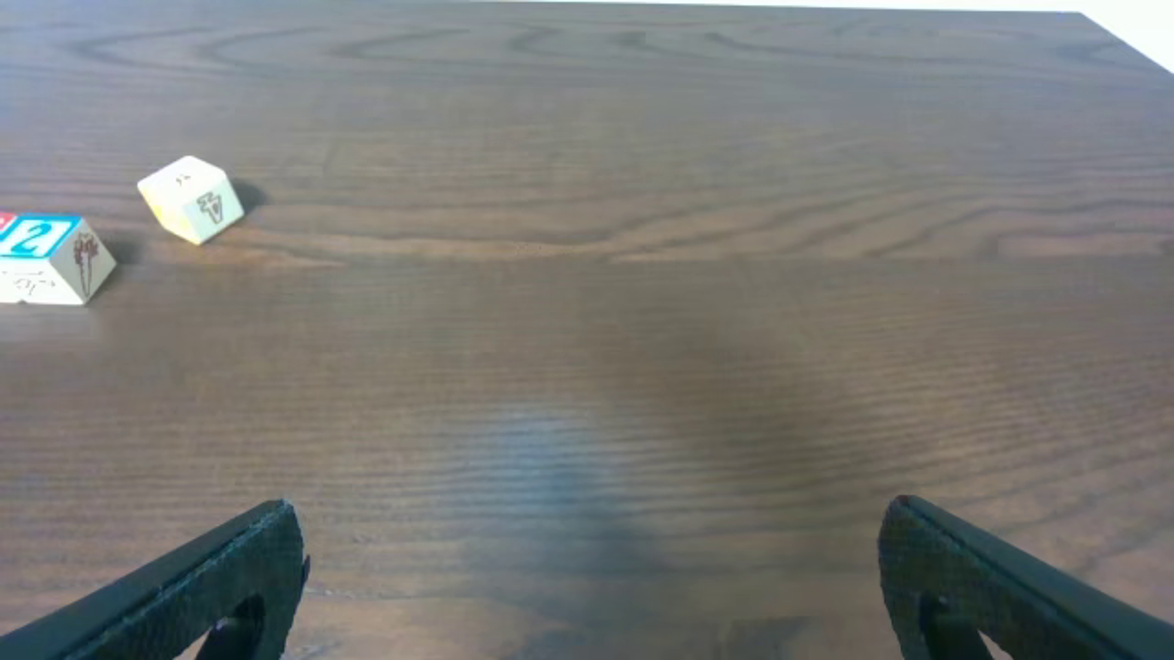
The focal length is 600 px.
### Width across the block at pixel <189, 193>, please. I need it in cm.
4.2cm

### what depth is the block at pixel <189, 193> at
I need it in cm.
29.6cm

